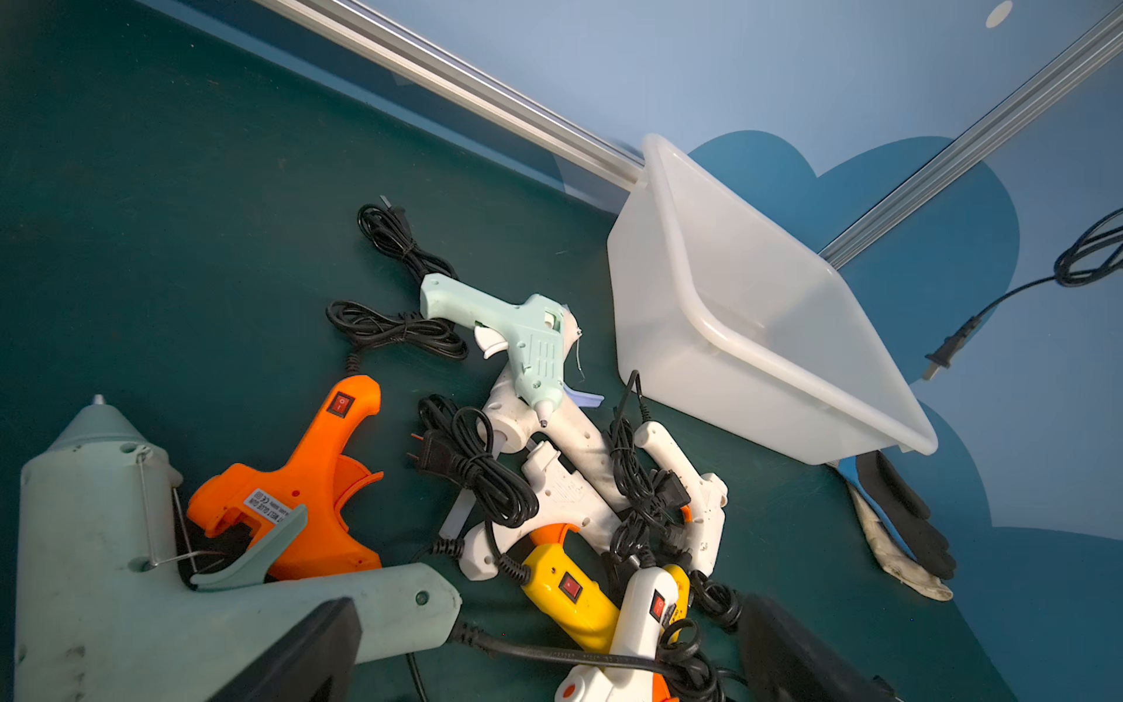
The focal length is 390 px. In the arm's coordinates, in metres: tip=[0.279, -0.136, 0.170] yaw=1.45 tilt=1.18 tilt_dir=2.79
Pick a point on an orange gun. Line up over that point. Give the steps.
Orange gun: pixel (304, 487)
Where the gripper would land: (432, 635)
Error right in the image ≈ -0.070 m
Error up in the image ≈ 0.058 m
Image right, in the arm's axes = (cos(yaw), sin(yaw)) = (cos(1.45), sin(1.45)) = (0.121, 0.993)
Image up, in the arm's axes = (-sin(yaw), cos(yaw)) = (-0.993, 0.121)
Move = error right × image right + error up × image up = -0.070 × (0.121, 0.993) + 0.058 × (-0.993, 0.121) = (-0.066, -0.062) m
New position = tip + move = (0.279, -0.136) + (-0.066, -0.062) = (0.213, -0.198) m
Distance to move = √((-0.066)² + (-0.062)²) = 0.091 m
Lined up before moving (within 0.02 m)? 0.091 ≥ 0.02, so no
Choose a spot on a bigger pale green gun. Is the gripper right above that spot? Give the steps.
Bigger pale green gun: pixel (121, 546)
Where the gripper would land: (432, 635)
Error right in the image ≈ -0.119 m
Error up in the image ≈ 0.022 m
Image right, in the arm's axes = (cos(yaw), sin(yaw)) = (cos(1.45), sin(1.45)) = (0.121, 0.993)
Image up, in the arm's axes = (-sin(yaw), cos(yaw)) = (-0.993, 0.121)
Move = error right × image right + error up × image up = -0.119 × (0.121, 0.993) + 0.022 × (-0.993, 0.121) = (-0.036, -0.116) m
New position = tip + move = (0.279, -0.136) + (-0.036, -0.116) = (0.243, -0.252) m
Distance to move = √((-0.036)² + (-0.116)²) = 0.121 m
Lined up (within 0.02 m)? 0.121 ≥ 0.02, so no
